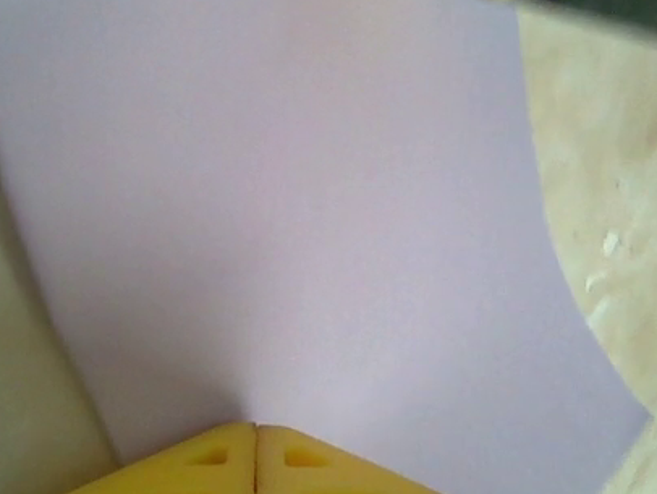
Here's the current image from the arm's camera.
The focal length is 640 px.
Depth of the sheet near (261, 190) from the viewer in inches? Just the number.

3.5

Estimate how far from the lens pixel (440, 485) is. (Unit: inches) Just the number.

5.3

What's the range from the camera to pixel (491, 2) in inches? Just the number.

4.5

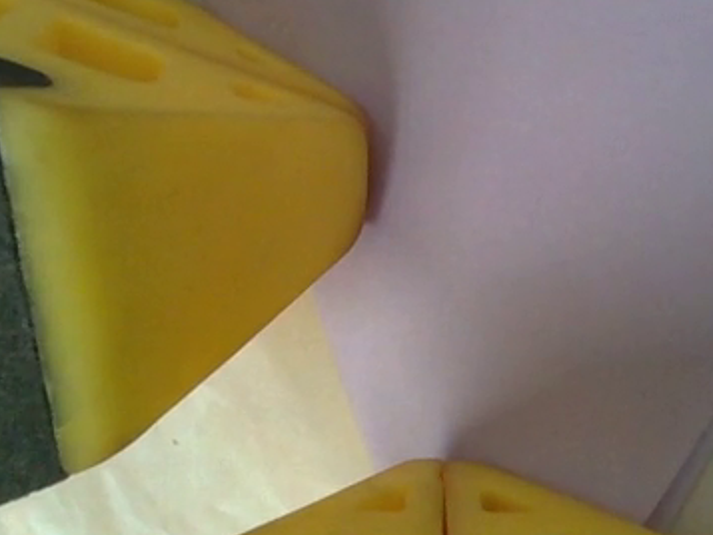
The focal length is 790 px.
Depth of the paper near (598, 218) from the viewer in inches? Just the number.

3.0

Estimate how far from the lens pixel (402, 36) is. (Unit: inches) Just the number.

3.3

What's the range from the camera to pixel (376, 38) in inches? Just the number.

3.4

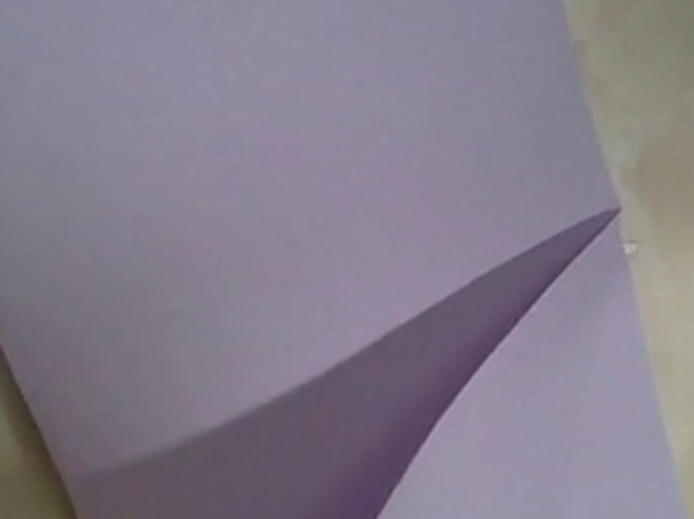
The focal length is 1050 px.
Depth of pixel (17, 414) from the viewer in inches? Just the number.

3.7

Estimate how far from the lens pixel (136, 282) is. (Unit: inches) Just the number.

4.1

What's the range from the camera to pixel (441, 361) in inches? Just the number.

5.3

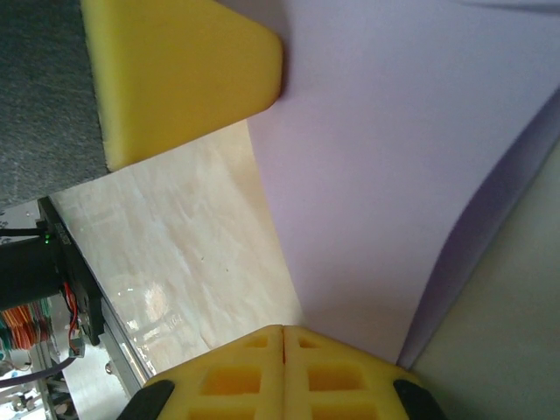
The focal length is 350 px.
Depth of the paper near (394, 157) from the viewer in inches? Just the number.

2.5

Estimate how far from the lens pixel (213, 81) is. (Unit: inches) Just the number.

2.6

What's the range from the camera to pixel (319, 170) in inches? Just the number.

3.0

